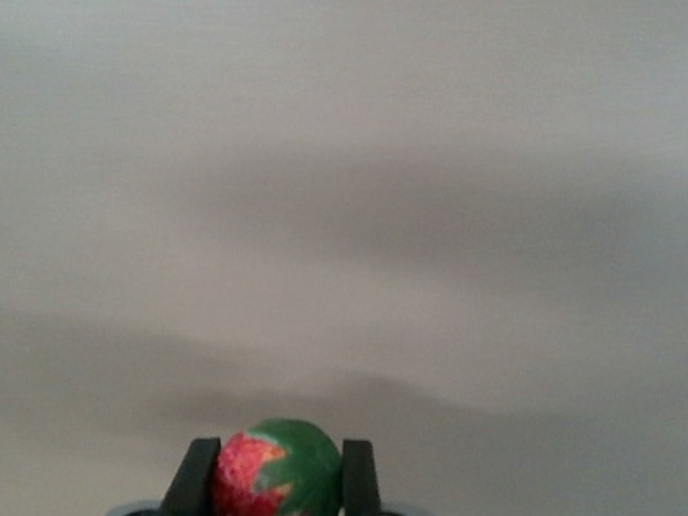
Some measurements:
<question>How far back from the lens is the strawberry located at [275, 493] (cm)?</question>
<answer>around 13.5 cm</answer>
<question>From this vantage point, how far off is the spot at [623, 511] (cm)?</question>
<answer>around 20.6 cm</answer>
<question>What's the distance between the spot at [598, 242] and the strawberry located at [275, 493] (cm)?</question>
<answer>around 11.3 cm</answer>
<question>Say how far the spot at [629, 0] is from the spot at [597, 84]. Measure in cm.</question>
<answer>around 2.2 cm</answer>
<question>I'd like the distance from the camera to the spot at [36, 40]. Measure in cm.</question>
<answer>around 16.7 cm</answer>
